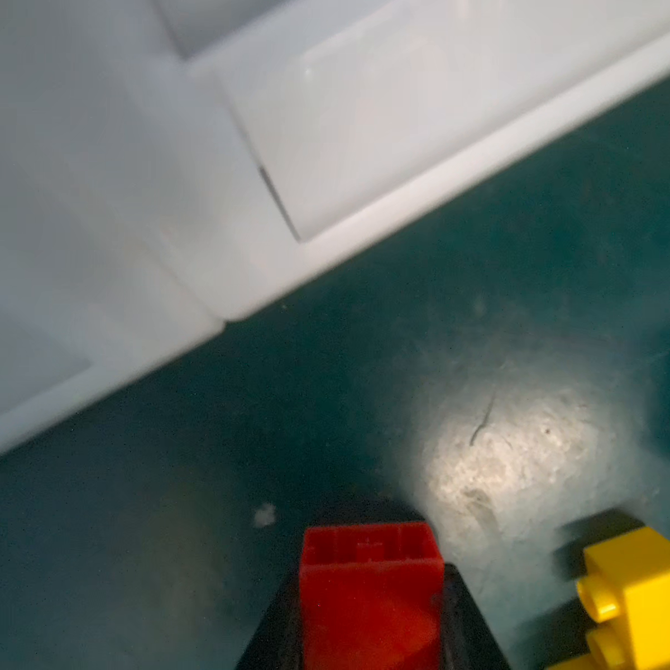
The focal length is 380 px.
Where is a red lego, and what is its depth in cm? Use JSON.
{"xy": [372, 570], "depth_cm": 7.8}
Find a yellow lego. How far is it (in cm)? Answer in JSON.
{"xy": [640, 587], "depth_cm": 9.1}
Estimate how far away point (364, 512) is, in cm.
9.7
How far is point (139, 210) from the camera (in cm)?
7.8
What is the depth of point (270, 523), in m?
0.096
